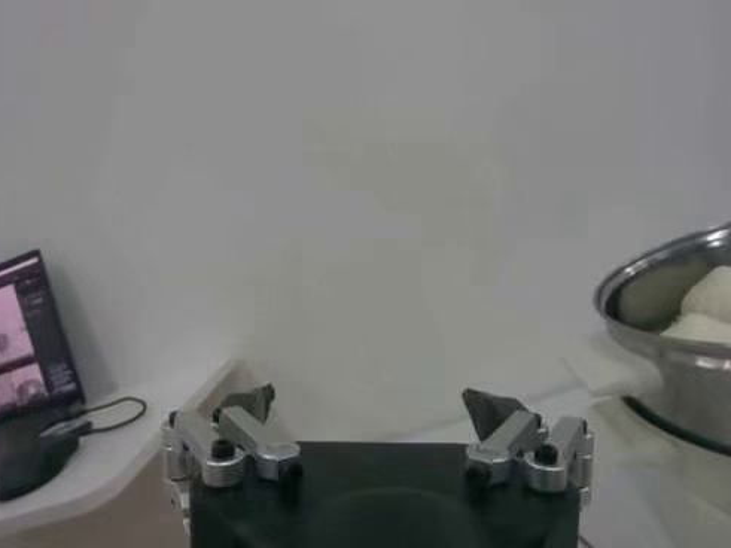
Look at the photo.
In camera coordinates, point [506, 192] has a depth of 26.7 in.
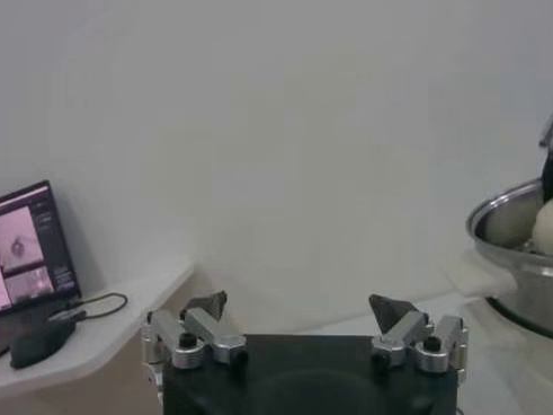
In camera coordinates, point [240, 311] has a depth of 30.5 in.
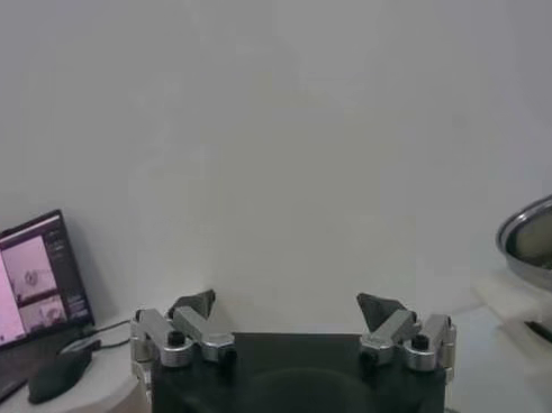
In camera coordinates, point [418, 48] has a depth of 24.8 in.
